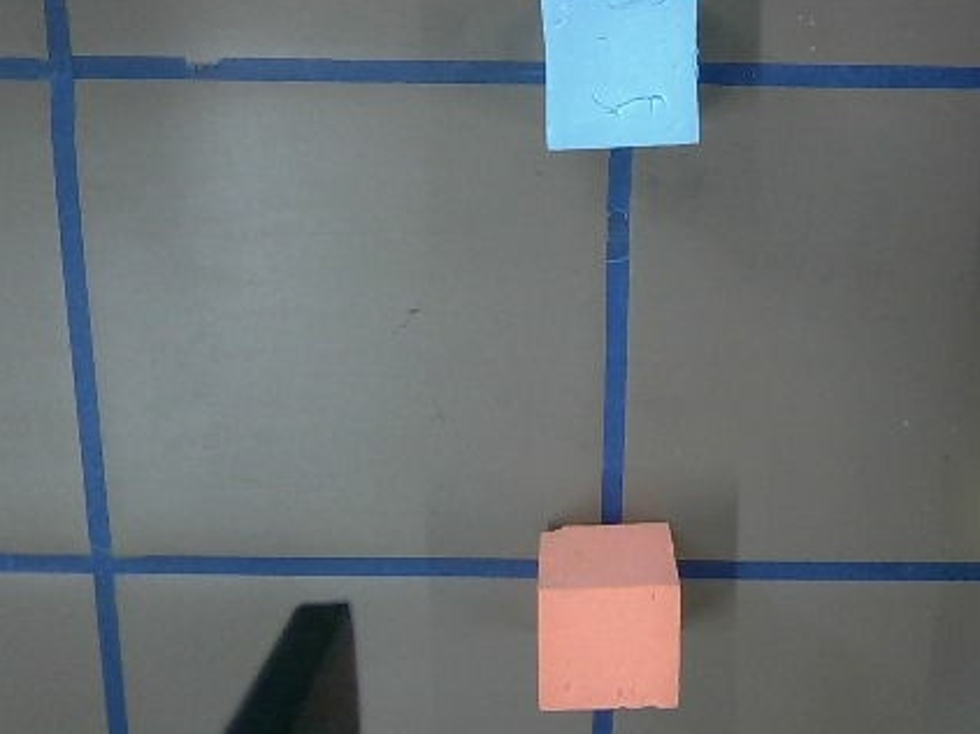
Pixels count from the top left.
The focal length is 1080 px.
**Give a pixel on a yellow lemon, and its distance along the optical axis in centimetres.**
not in frame

**how wide would u say the orange cube is
A rough figure will do.**
6 cm

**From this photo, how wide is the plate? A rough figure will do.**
not visible

